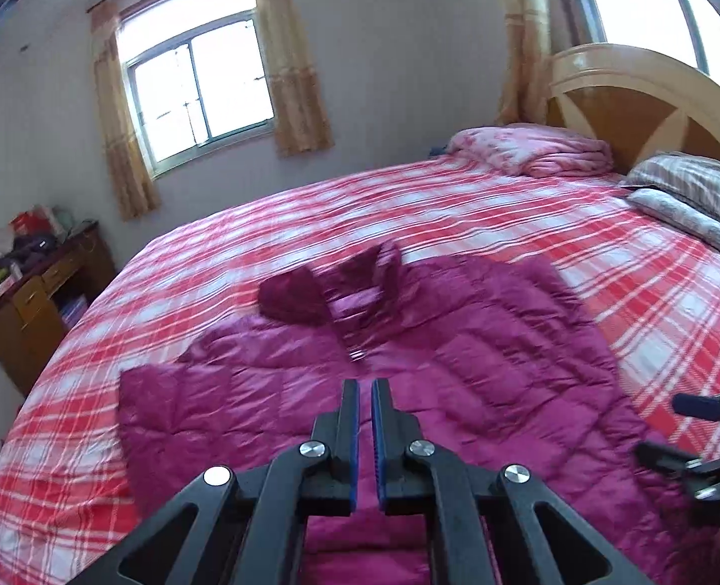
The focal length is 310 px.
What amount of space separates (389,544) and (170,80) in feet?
8.378

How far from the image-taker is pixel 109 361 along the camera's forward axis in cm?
40.4

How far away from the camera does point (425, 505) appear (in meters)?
0.065

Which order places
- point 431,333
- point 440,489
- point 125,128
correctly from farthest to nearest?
point 125,128
point 431,333
point 440,489

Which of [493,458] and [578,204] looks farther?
[578,204]

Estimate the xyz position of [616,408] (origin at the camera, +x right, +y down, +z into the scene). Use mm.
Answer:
(196, 85, 162)

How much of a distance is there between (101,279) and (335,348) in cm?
229.3

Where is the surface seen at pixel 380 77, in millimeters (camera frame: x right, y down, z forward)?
(141, -1463, 1735)

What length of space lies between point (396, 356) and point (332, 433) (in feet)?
0.705

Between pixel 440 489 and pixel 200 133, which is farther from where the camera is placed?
pixel 200 133

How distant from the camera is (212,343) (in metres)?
0.329

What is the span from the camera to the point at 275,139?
1.844 metres

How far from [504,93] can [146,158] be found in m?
2.259

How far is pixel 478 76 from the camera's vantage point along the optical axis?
5.633 feet

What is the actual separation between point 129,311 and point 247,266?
1.016 feet

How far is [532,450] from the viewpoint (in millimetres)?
166

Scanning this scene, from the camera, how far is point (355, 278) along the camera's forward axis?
0.426m

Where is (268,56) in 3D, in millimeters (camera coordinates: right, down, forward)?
(-572, -1501, 1471)

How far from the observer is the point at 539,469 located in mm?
151

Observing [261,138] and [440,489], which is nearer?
[440,489]

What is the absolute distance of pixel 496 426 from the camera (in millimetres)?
198

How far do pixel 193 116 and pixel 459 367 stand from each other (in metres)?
2.311

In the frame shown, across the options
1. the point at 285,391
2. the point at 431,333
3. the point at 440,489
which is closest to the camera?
the point at 440,489
